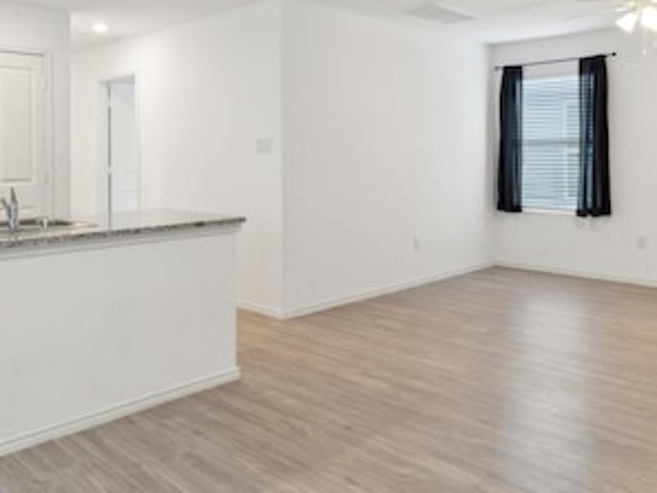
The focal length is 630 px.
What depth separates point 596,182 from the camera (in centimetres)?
674

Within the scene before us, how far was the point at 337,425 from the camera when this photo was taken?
3.17 metres

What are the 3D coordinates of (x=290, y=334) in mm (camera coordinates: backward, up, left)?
(-4663, -629, 298)

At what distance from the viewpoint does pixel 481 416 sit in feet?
11.0

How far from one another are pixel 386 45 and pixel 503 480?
165 inches

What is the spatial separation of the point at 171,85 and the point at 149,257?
308 cm

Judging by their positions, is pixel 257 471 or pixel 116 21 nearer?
pixel 257 471

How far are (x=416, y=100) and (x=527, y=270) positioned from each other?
2.47m

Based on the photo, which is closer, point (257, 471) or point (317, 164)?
point (257, 471)

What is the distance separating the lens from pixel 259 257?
17.0ft

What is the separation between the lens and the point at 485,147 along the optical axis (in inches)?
294

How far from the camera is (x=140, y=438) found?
2.93 meters

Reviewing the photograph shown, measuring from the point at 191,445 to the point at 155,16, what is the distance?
388cm

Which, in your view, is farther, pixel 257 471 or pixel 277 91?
pixel 277 91

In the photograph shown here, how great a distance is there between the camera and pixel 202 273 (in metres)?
3.48

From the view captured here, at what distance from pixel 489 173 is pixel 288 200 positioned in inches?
135

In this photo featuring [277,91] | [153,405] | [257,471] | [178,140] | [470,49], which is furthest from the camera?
[470,49]

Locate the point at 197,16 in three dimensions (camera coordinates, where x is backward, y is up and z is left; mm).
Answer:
(-5337, 2059, 1174)

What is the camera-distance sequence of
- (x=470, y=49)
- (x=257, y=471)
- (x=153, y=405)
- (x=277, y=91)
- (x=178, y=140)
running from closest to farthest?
(x=257, y=471) → (x=153, y=405) → (x=277, y=91) → (x=178, y=140) → (x=470, y=49)

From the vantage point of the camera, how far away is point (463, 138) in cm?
703

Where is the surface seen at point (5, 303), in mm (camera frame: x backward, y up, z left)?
(-2642, -250, 1422)

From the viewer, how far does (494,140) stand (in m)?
7.57

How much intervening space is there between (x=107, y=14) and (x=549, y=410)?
4.43 metres
